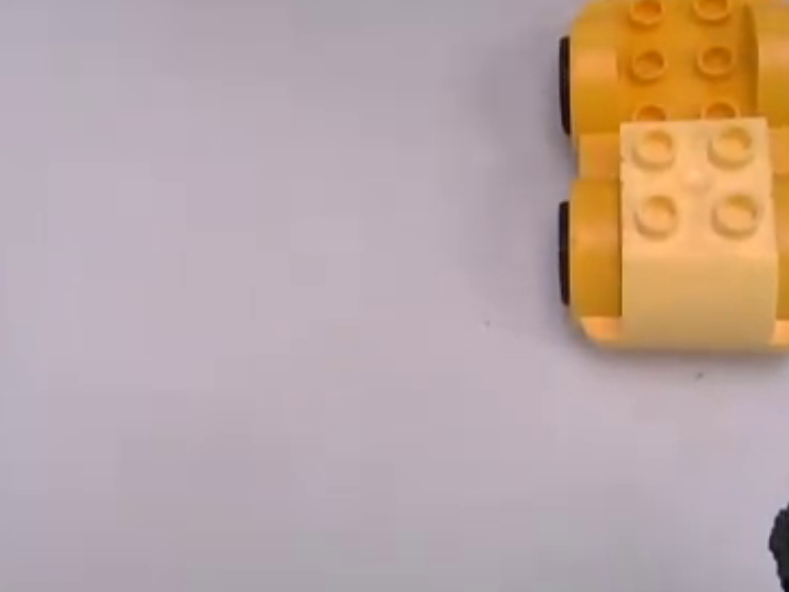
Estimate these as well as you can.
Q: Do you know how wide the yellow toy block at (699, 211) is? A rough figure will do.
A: About 3 centimetres.
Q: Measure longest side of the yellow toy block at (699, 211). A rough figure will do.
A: About 5 centimetres.
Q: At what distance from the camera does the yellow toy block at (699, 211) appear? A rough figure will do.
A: About 18 centimetres.
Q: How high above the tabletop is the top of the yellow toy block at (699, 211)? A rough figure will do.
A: About 4 centimetres.
